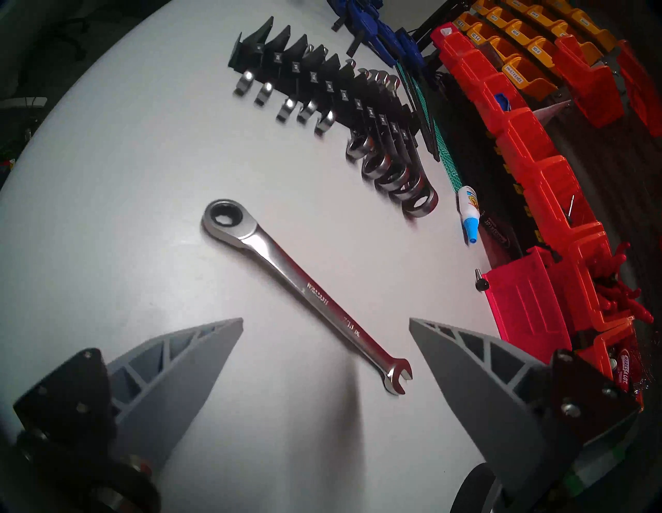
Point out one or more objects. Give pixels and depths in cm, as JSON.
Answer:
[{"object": "slim chrome wrench", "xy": [308, 290], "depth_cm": 14.0}, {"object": "black case", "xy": [322, 82], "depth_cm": 23.0}]

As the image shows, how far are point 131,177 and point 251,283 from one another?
3.29 inches

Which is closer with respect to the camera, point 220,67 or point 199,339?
point 199,339

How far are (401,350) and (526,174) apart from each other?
1.014 ft

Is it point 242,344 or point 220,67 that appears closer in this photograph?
point 242,344

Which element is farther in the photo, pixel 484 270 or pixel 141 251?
pixel 484 270

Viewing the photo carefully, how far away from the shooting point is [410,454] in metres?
0.144

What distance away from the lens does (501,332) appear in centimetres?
28.0

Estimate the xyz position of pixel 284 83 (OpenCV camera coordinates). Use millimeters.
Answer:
(-39, -157, 216)

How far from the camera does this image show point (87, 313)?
85 millimetres

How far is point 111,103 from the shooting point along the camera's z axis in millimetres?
123

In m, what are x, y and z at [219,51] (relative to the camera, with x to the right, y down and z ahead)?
(-0.097, -0.183, 0.197)

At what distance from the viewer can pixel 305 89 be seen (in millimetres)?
226

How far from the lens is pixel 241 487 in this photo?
0.091 m

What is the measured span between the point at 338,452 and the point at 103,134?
0.214 m

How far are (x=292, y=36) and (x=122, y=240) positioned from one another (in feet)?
1.119

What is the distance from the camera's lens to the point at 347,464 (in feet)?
0.396

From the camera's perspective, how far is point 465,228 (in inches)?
13.15
